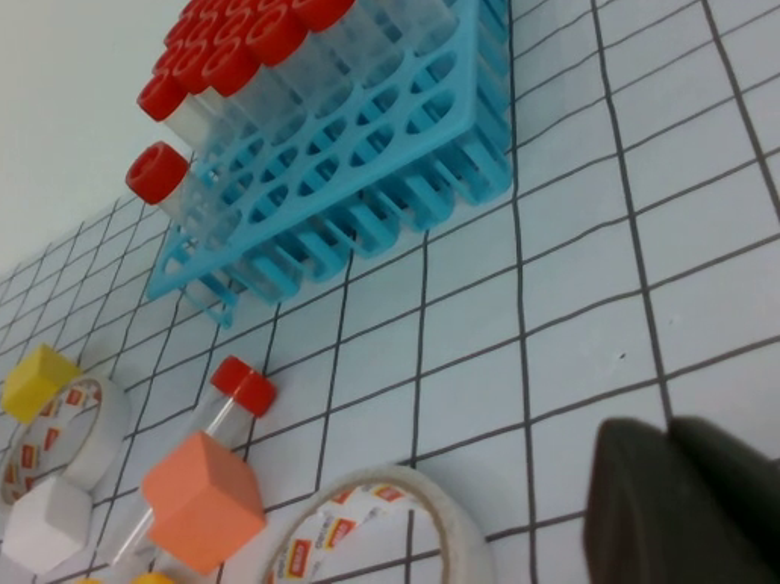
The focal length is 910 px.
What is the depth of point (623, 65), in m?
0.428
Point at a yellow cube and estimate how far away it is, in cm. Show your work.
Pixel: (40, 380)
Endpoints: (4, 411), (62, 356)
Apparent size = √((62 − 4)² + (411 − 356)²) = 80 px
Actual size ≈ 4.7 cm
Distance = focal length × actual size / apparent size = 910 × 4.7 / 80 = 53.5 cm
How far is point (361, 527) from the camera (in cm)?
34.4
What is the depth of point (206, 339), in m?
0.519
